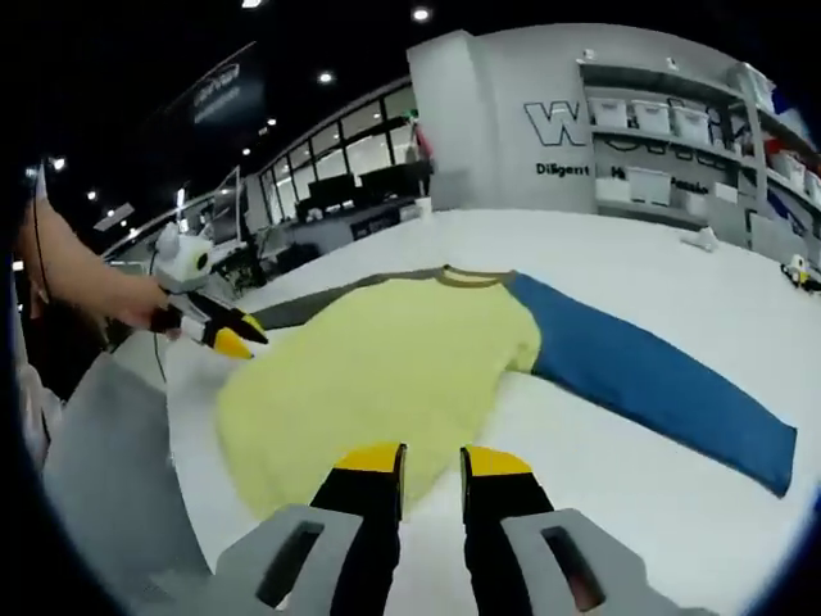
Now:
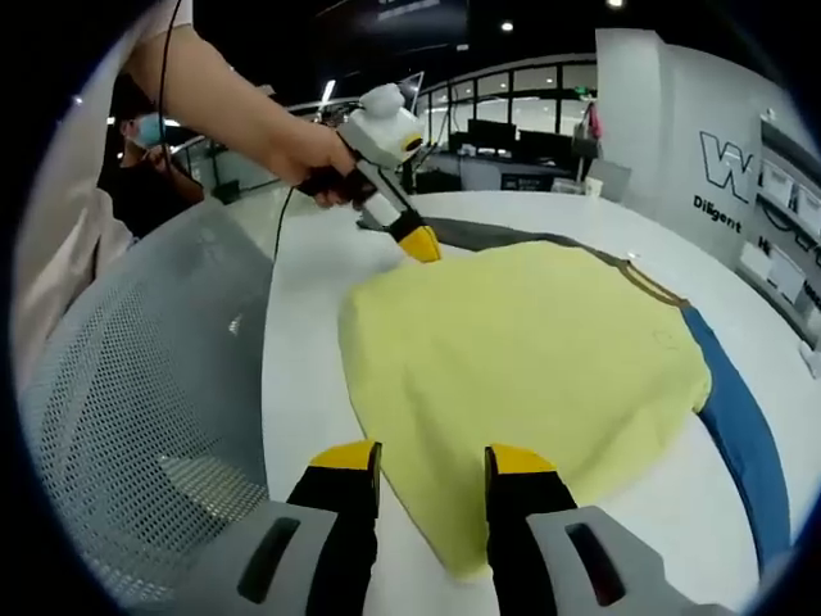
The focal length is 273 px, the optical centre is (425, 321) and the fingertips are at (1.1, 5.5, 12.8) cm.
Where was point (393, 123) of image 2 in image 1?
[178, 256]
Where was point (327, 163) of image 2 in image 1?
[155, 306]
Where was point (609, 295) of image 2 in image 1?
[430, 306]
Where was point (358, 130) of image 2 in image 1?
[161, 271]
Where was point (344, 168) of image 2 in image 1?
[165, 305]
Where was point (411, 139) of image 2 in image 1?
[196, 259]
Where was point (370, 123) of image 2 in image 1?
[165, 263]
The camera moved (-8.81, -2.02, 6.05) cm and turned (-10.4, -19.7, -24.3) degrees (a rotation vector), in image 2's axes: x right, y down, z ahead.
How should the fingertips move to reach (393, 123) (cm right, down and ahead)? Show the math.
In image 1: (178, 256)
Lens distortion: too large to triangulate
Depth by eye ≈ 21.1 cm
Right of the camera ≈ -3.1 cm
Down from the camera ≈ -19.1 cm
From the fingertips = (right, down, depth) − fingertips = (-3.1, -19.1, 21.1) − (1.1, 5.5, 12.8) = (-4.2, -24.6, 8.3) cm
Is that point where the fingertips would close? no
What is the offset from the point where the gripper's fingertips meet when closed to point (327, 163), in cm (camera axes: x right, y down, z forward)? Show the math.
In image 1: (155, 306)
Lens distortion: too large to triangulate
Depth by eye ≈ 22.7 cm
Right of the camera ≈ -9.8 cm
Down from the camera ≈ -15.8 cm
From the fingertips = (right, down, depth) − fingertips = (-9.8, -15.8, 22.7) − (1.1, 5.5, 12.8) = (-10.9, -21.3, 9.9) cm
Is that point where the fingertips would close? no
